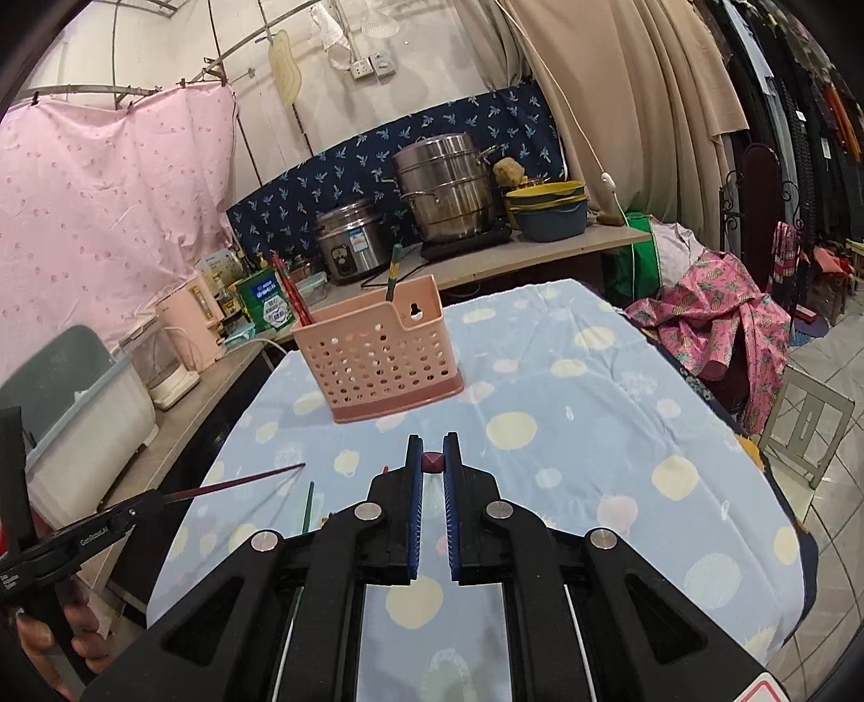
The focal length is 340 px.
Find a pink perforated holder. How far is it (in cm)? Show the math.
Location: (376, 357)
Opposite edges: (312, 373), (448, 333)
Size in the image = √((448 − 312)² + (373 − 333)²) = 142 px
Real size ≈ 18.0 cm
Depth = focal length × real size ÷ size in the image = 340 × 18.0 ÷ 142 = 43.1 cm
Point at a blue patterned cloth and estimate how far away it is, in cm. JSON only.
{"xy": [514, 117], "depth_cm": 98.5}
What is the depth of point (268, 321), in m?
0.889
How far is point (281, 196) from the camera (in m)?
1.191
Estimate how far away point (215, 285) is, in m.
1.037
